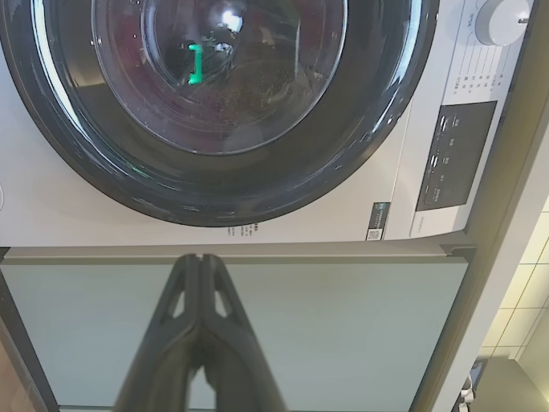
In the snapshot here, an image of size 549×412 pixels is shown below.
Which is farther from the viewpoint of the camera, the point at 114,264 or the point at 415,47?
the point at 114,264

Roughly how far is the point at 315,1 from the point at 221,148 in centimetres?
20.9

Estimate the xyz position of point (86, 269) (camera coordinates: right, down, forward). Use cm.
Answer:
(-32.1, 10.9, 62.8)

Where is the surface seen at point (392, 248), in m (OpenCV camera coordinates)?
(0.182, 0.068, 0.655)

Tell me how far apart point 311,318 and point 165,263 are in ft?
0.90

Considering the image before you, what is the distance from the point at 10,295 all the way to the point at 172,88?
1.656 feet

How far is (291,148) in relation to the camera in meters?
0.54

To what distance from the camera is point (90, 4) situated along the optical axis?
1.451 ft

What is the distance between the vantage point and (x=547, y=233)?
0.89 m

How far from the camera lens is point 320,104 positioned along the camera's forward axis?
52.5 centimetres

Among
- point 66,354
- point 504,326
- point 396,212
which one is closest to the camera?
point 396,212

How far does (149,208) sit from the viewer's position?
52.2cm

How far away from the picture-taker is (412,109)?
0.53m

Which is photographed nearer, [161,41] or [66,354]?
[161,41]

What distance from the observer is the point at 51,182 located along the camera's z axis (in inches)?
21.42

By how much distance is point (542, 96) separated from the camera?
0.54 m

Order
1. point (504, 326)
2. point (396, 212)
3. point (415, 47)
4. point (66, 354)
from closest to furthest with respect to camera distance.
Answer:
1. point (415, 47)
2. point (396, 212)
3. point (66, 354)
4. point (504, 326)

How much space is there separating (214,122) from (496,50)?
1.133 ft

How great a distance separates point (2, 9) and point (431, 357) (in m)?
0.89

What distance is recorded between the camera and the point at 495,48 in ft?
1.65

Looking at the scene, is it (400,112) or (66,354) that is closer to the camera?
(400,112)

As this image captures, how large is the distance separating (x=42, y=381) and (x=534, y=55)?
1035 millimetres

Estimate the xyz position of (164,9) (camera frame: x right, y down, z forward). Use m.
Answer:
(-0.135, -0.241, 0.472)
